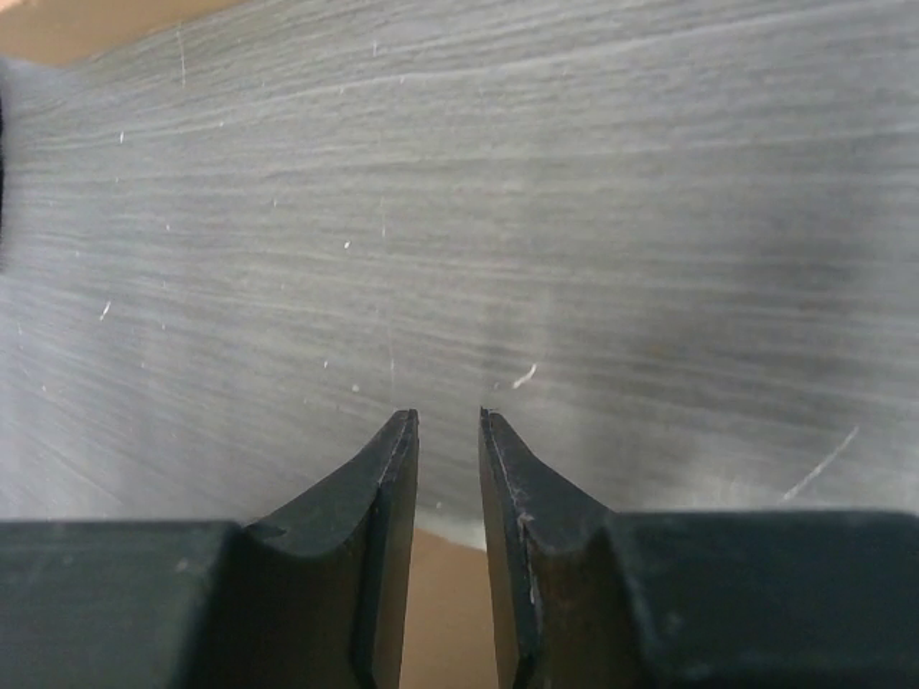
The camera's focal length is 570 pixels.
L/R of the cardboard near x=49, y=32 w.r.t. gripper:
Left.
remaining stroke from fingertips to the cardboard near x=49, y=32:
26.6 centimetres.
